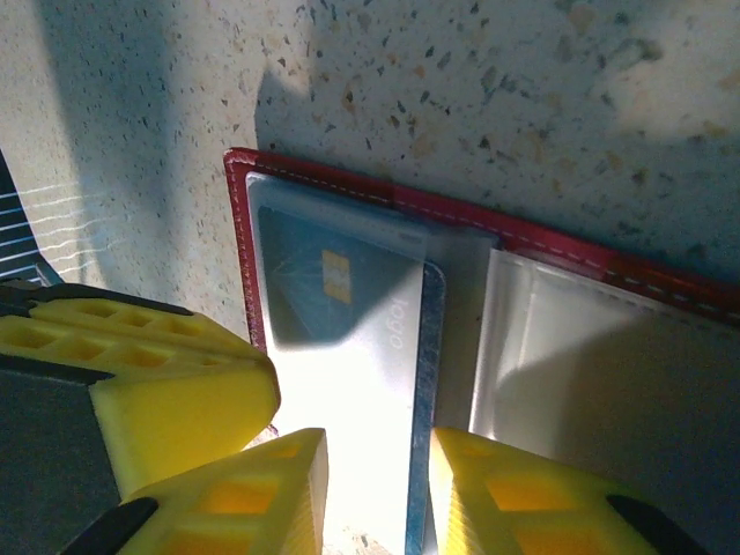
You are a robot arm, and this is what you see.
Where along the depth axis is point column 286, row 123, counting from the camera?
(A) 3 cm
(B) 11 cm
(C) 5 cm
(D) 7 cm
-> (B) 11 cm
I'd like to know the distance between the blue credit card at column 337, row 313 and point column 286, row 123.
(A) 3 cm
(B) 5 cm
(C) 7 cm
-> (B) 5 cm
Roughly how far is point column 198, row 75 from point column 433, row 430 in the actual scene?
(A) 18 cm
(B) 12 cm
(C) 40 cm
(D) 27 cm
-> (B) 12 cm
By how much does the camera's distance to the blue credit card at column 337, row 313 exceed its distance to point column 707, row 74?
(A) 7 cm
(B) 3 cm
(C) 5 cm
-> (C) 5 cm
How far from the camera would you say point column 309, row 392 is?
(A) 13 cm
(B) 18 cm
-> (A) 13 cm
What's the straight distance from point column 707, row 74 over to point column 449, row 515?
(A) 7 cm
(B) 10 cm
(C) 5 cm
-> (A) 7 cm
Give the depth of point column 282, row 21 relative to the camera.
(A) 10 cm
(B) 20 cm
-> (A) 10 cm
